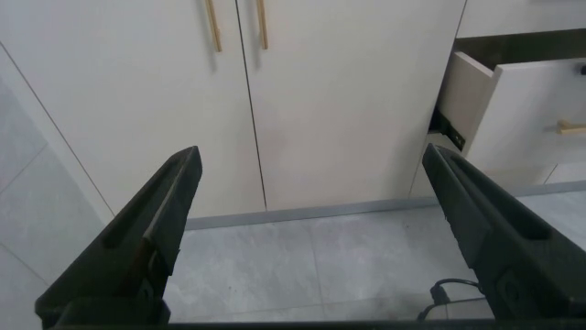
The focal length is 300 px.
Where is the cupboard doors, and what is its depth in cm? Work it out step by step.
Pixel: (348, 92)
Edges: (254, 104), (433, 104)
Apparent size = 433 − 254 = 179 px
Physical size ≈ 41.0 cm
Depth = focal length × physical size ÷ apparent size = 300 × 41.0 ÷ 179 = 68.7 cm
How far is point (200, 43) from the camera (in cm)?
53.8
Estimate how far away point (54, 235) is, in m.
0.610
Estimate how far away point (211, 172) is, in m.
0.743
